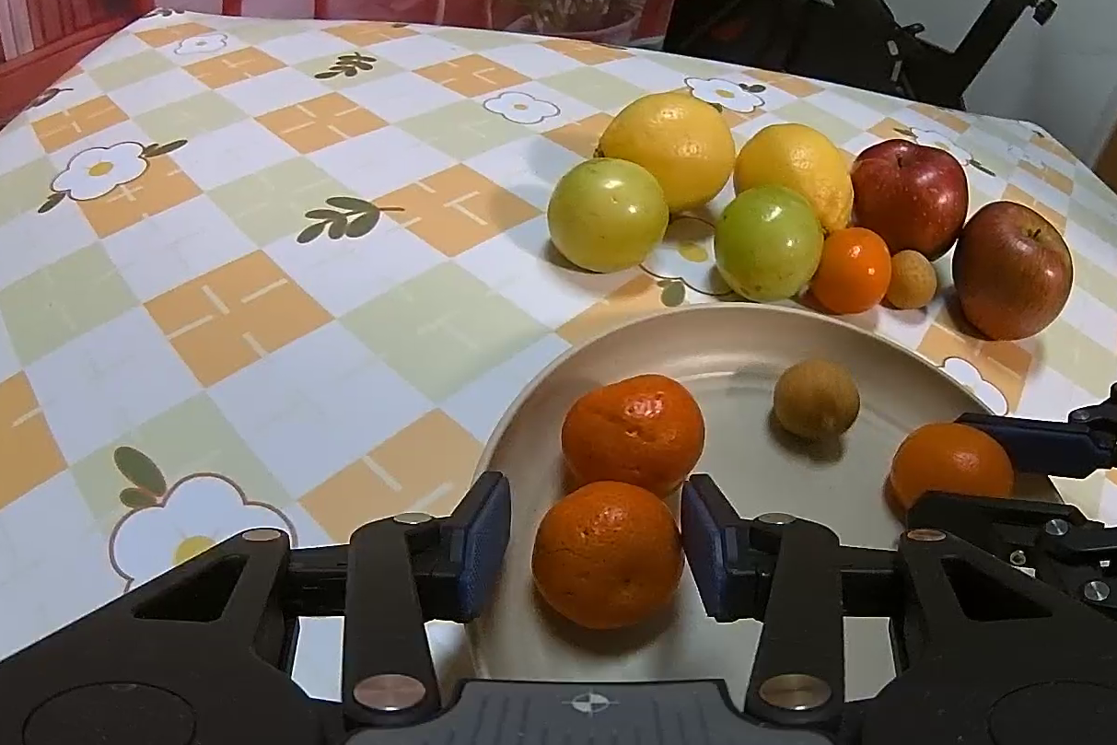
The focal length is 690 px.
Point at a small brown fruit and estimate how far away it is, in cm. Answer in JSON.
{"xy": [816, 398], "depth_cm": 21.2}
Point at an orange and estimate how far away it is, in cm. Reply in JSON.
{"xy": [609, 554], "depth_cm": 14.8}
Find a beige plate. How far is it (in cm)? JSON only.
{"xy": [727, 341], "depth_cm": 23.5}
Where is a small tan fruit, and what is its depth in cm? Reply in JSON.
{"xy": [911, 278], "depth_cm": 28.6}
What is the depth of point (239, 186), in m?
0.285
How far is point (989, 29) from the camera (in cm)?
100.0
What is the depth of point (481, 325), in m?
0.248
